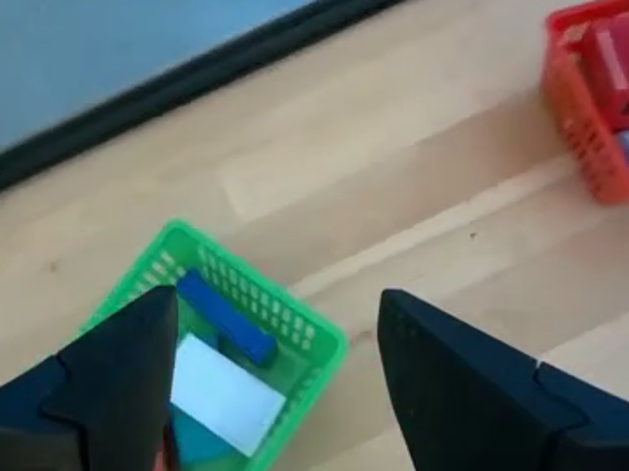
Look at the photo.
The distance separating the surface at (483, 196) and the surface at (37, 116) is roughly 129.2 centimetres.
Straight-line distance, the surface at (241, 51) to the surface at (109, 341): 33.6 centimetres.
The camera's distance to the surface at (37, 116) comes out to 133.5 centimetres.
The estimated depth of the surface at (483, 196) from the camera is 36.0 centimetres.
